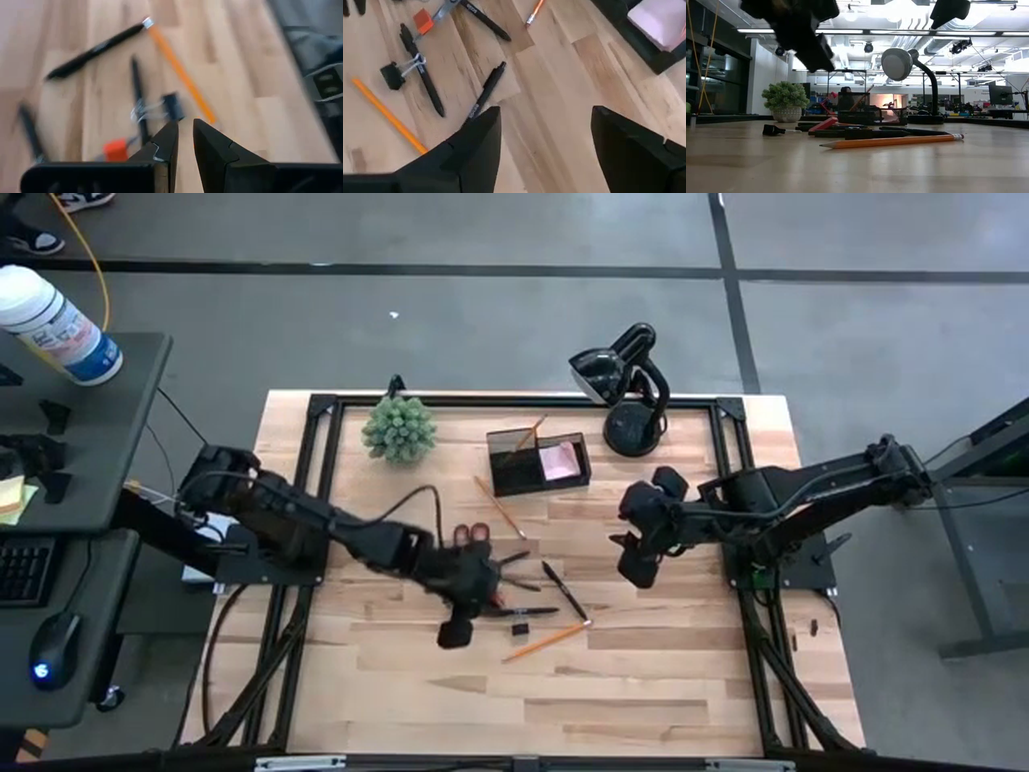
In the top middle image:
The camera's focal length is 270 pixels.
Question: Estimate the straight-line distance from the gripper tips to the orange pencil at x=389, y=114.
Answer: about 286 mm

